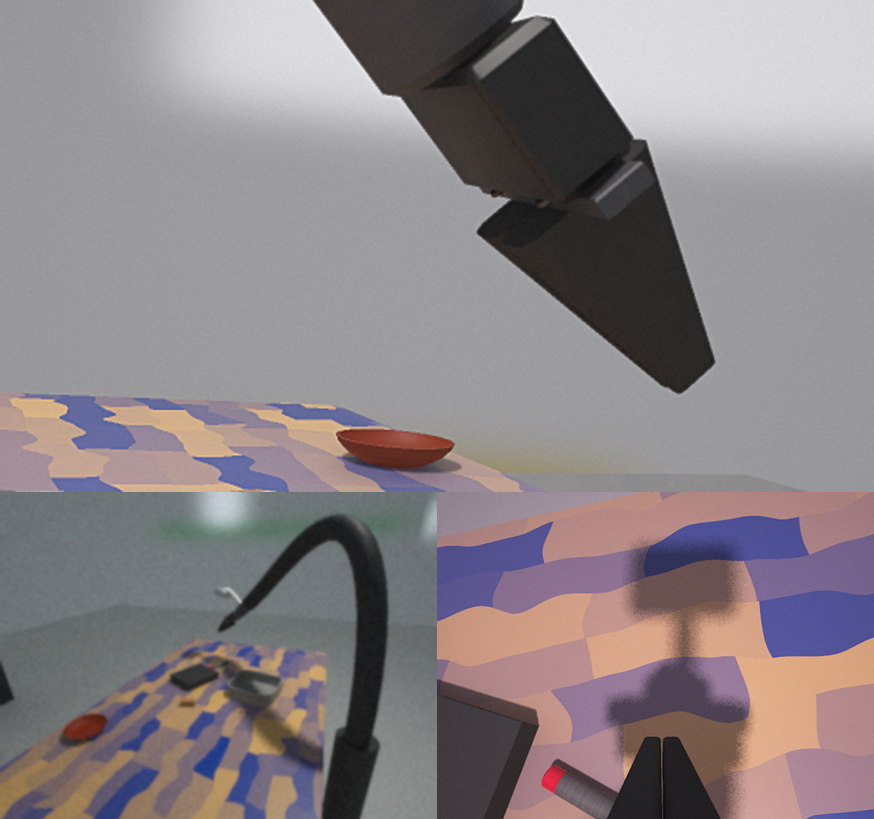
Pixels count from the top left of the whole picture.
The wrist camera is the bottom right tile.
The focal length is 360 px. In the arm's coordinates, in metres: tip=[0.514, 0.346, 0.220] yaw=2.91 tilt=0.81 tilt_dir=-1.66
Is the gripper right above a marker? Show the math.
Marker: pixel (577, 792)
Where the gripper would land if lowered vertically: (685, 762)
Offset right in the image ~ -0.067 m
Offset up in the image ~ -0.019 m
Image right, in the arm's axes = (cos(yaw), sin(yaw)) = (cos(2.91), sin(2.91)) = (-0.973, 0.230)
Image up, in the arm's axes = (-sin(yaw), cos(yaw)) = (-0.230, -0.973)
Move = offset right * image right + offset up * image up = -0.067 * (-0.973, 0.230) + (-0.019) * (-0.230, -0.973) = (0.070, 0.003) m
New position = tip + move = (0.514, 0.346) + (0.070, 0.003) = (0.584, 0.349) m
Length of the move = sqrt(0.070**2 + 0.003**2) = 0.070 m
Lined up (within 0.02 m)? 0.070 >= 0.02, so no
